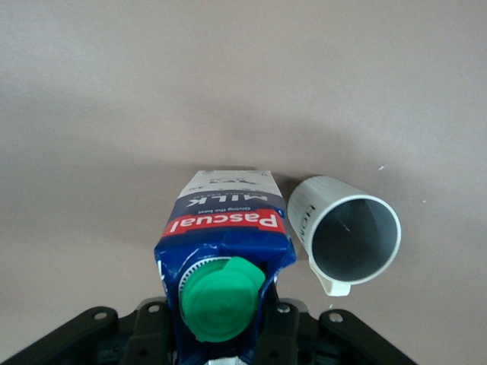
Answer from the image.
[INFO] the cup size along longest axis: 5 inches
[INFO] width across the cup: 3 inches
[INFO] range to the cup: 13 inches
